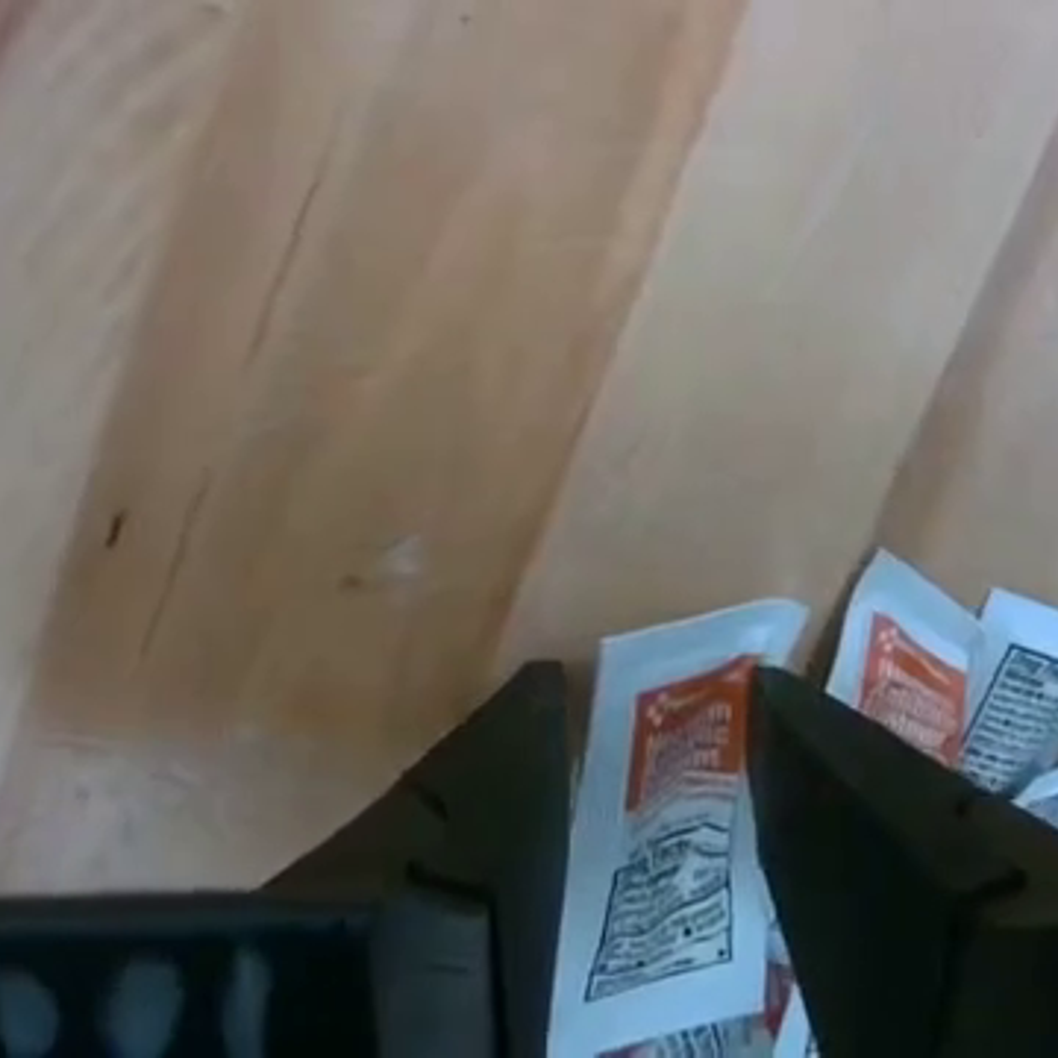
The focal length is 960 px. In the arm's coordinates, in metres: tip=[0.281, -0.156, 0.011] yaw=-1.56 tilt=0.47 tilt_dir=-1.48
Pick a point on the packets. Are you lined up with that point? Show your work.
Packets: pixel (665, 839)
Spot straight below the gripper: (646, 689)
Gap right in the image: about 0.004 m
Gap up in the image: about -0.022 m
Image right, in the arm's axes = (cos(yaw), sin(yaw)) = (cos(-1.56), sin(-1.56)) = (0.011, -1.000)
Image up, in the arm's axes = (-sin(yaw), cos(yaw)) = (1.000, 0.011)
Move = gap right * image right + gap up * image up = 0.004 * (0.011, -1.000) + (-0.022) * (1.000, 0.011) = (-0.022, -0.004) m
Goal = tip + move = (0.281, -0.156) + (-0.022, -0.004) = (0.259, -0.160) m
Length of the move = sqrt((-0.022)^2 + (-0.004)^2) = 0.022 m
Lined up (within 0.02 m)? 0.022 >= 0.02, so no
